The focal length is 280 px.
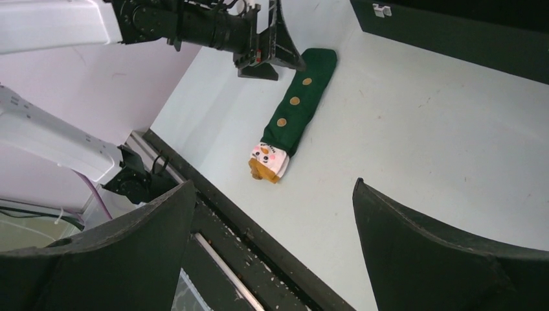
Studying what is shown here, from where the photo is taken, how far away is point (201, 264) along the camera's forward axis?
19.74 inches

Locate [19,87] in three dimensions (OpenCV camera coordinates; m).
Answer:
(-0.579, -0.153, 0.622)

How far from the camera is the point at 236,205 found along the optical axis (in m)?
0.52

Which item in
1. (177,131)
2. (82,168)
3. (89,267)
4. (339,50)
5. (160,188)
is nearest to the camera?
(89,267)

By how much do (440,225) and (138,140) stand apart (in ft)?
2.70

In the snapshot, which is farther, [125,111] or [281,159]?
[125,111]

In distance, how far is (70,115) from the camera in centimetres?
70.8

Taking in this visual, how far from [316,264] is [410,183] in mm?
170

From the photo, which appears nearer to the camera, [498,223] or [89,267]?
[89,267]

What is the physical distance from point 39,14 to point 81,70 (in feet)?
1.42

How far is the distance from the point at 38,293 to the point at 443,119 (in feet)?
1.40

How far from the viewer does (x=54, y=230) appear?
0.82 metres

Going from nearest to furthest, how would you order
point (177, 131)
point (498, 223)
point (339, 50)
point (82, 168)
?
point (498, 223) → point (82, 168) → point (339, 50) → point (177, 131)

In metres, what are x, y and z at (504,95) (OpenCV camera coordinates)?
(0.285, -0.075, 0.345)

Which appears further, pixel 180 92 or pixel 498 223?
pixel 180 92

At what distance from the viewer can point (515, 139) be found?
0.32m

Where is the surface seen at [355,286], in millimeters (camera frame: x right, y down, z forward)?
(101, 169, 360)

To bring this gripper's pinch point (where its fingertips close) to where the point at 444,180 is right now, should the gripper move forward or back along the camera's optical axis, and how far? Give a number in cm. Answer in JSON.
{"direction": "forward", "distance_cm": 19.8}

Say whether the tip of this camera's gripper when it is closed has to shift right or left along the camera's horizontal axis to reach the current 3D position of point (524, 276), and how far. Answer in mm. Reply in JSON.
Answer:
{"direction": "right", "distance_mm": 45}

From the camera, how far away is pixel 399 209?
0.340ft

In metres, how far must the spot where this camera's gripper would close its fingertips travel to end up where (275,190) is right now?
0.33

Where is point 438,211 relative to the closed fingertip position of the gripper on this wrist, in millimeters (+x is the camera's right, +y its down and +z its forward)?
(200, 52, 190)

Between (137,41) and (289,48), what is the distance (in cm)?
22.3

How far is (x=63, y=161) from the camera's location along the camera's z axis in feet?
1.42

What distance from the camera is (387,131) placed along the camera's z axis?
0.41m

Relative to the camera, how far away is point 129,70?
0.76m

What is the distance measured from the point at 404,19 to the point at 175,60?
65.0cm
